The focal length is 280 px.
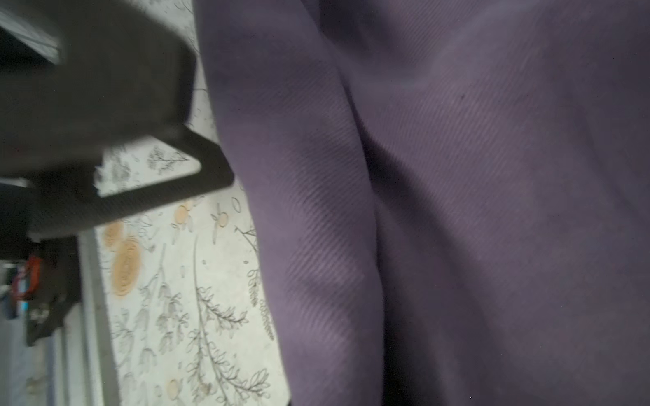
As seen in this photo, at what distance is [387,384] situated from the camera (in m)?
0.07

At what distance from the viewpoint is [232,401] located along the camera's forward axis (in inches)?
5.47

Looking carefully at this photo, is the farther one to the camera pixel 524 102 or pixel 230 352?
pixel 230 352

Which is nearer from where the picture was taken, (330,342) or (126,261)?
(330,342)

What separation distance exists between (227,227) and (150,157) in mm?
114

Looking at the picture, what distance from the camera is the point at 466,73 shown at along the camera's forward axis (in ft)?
0.24

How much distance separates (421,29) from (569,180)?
6.5cm

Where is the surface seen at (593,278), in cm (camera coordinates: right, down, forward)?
(6.4, 1.7, 6.1)

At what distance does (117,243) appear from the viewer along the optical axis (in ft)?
0.76

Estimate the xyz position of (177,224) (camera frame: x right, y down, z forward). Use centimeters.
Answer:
(-9.7, 1.3, 19.3)

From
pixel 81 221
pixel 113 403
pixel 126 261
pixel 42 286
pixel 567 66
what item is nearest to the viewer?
pixel 567 66

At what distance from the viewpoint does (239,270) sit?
0.15 metres

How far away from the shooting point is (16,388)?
265 millimetres

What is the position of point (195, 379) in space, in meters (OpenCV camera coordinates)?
(-0.068, 0.087, 0.155)

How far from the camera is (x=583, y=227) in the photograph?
0.205 feet

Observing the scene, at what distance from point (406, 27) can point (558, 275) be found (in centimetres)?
8.7

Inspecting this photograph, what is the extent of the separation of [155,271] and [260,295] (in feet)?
0.32

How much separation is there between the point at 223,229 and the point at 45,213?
0.07 metres

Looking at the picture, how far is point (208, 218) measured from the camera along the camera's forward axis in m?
0.18

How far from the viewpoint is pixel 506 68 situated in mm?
67

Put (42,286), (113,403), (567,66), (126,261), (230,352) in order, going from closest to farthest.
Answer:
(567,66) < (230,352) < (113,403) < (126,261) < (42,286)

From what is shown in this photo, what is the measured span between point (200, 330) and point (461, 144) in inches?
6.26

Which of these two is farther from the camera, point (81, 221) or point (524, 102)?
point (81, 221)
